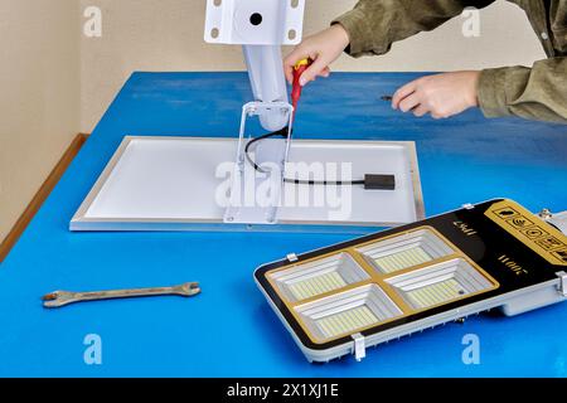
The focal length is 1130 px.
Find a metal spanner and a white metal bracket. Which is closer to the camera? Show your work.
Metal spanner: pixel (117, 294), depth ≈ 128.2 cm
White metal bracket: pixel (255, 183), depth ≈ 151.6 cm
Depths: 128.2 < 151.6
Closer: metal spanner
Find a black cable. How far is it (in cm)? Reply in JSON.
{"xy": [296, 180], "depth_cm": 153.0}
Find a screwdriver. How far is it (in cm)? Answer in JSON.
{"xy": [297, 85], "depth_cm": 156.0}
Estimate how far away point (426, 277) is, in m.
1.266
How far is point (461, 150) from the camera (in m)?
1.622
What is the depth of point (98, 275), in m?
1.322
